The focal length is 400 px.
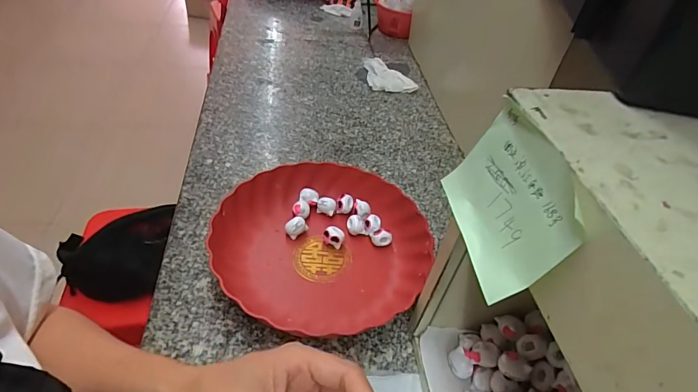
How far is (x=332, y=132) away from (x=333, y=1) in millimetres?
717

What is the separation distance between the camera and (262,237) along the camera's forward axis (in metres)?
0.491

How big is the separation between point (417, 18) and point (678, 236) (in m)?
0.955

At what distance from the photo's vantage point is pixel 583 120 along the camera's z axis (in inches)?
8.39

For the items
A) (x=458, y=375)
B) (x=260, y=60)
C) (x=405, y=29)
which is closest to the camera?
(x=458, y=375)

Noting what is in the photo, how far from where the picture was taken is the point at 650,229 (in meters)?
0.155

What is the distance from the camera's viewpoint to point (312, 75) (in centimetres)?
85.3

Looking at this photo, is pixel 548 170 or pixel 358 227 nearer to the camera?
pixel 548 170

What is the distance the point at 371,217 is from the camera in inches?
20.14

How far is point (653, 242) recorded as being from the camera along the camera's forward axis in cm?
15.0

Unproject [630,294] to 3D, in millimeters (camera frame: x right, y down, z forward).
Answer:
(105, 37, 149)

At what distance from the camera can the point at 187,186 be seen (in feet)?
1.810

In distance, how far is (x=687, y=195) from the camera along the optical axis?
0.171m

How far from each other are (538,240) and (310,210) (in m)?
0.367

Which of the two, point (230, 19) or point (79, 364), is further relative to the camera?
point (230, 19)

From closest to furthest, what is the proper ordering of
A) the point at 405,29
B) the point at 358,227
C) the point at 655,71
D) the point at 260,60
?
the point at 655,71
the point at 358,227
the point at 260,60
the point at 405,29

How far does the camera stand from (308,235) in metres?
0.502

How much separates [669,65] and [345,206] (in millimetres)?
372

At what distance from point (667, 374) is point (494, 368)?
0.243 metres

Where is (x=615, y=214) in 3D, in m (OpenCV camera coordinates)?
(0.107, 0.007, 0.160)

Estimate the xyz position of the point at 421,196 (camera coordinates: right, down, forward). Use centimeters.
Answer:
(10.8, 0.1, 59.1)

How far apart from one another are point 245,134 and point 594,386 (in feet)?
1.966

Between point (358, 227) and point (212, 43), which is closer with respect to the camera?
point (358, 227)
